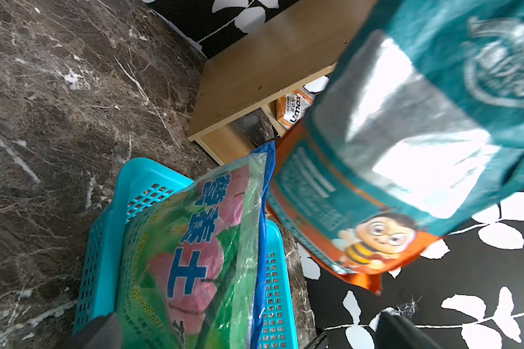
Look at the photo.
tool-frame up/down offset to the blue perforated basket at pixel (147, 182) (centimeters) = 4 down
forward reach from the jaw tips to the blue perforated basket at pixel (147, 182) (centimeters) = 18
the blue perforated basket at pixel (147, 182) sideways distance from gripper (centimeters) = 11 left
